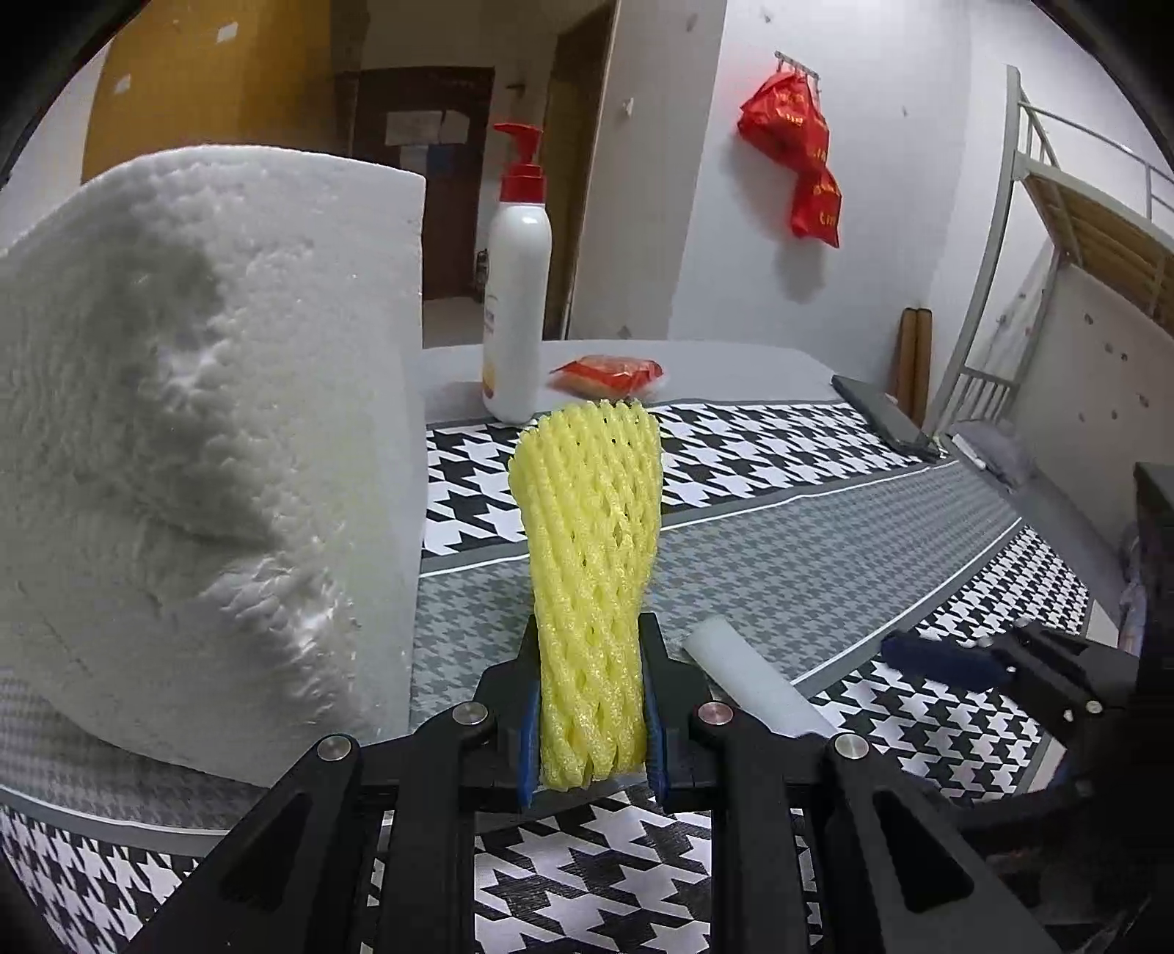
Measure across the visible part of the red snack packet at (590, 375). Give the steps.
Physical size ≈ 8.9 cm
Edges: (551, 373), (661, 381)
Apparent size = √((661 − 551)² + (381 − 373)²) = 110 px
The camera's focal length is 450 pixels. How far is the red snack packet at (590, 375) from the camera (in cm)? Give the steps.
Distance from the camera = focal length × physical size / apparent size = 450 × 8.9 / 110 = 36.4 cm
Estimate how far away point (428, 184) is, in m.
2.63
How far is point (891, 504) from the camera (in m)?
0.29
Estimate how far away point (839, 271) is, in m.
1.38
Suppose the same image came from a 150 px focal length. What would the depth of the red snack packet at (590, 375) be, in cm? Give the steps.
Distance from the camera = focal length × physical size / apparent size = 150 × 8.9 / 110 = 12.1 cm
